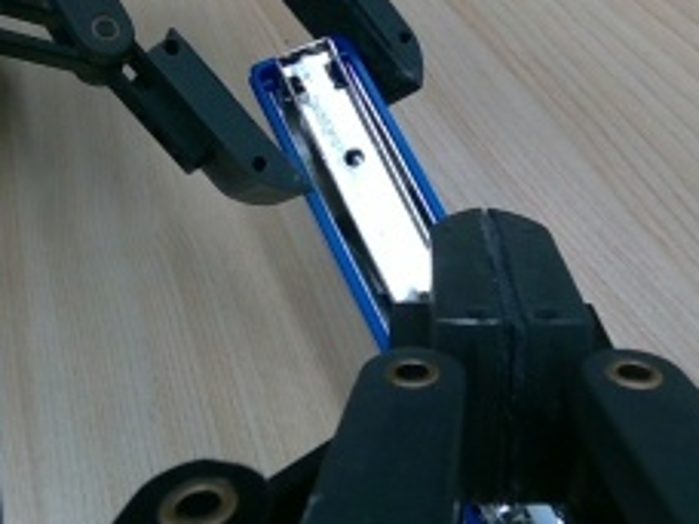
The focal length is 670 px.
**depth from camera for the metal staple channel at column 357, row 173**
Roughly 5.6 inches.

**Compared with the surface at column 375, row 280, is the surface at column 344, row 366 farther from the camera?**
Yes.

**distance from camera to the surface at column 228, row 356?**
Roughly 7.3 inches.

